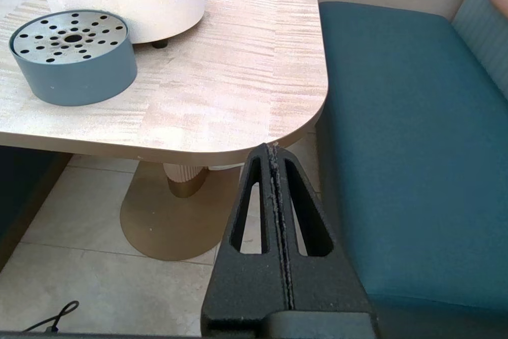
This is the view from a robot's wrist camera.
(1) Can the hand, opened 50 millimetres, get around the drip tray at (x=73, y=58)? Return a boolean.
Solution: False
